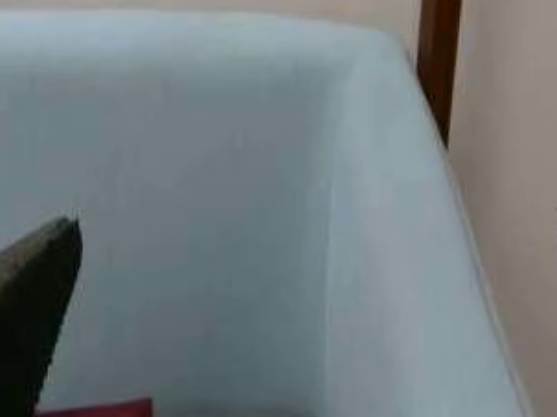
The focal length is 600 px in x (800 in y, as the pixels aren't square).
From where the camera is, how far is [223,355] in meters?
0.77

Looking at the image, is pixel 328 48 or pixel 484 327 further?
pixel 328 48

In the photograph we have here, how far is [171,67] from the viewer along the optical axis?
2.311 feet

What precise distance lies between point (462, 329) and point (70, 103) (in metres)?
0.48

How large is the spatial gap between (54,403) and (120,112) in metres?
0.29

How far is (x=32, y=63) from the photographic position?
0.69m

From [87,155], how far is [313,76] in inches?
10.95

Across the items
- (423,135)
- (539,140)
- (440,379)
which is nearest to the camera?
(440,379)

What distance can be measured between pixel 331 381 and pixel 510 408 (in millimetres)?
322

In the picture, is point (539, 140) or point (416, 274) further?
point (539, 140)

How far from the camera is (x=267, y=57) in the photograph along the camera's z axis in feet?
2.35

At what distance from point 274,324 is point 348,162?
20.3 cm

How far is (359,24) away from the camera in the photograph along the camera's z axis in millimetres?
858

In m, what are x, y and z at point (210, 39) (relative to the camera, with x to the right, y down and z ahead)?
(-0.082, -0.151, 0.719)

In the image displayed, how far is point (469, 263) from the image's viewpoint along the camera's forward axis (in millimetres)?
513

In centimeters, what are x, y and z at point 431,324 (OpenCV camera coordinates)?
(12.0, 6.9, 46.9)

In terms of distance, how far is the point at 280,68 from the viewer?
0.71 meters

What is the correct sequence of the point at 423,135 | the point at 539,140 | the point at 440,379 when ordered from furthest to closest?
the point at 539,140 > the point at 423,135 > the point at 440,379

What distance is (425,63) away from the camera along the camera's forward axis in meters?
0.75

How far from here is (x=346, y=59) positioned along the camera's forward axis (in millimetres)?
720

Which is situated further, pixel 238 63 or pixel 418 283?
pixel 238 63

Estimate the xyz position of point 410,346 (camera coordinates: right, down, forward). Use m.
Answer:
(0.104, 0.082, 0.470)

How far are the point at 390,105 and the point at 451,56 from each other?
0.14m
